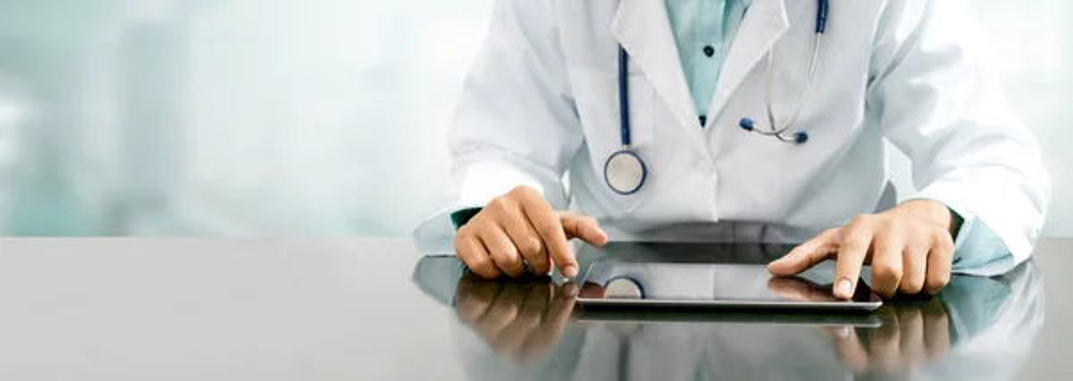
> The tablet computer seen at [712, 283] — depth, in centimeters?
145.3 centimeters
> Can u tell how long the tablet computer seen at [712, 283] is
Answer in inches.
9.3 inches
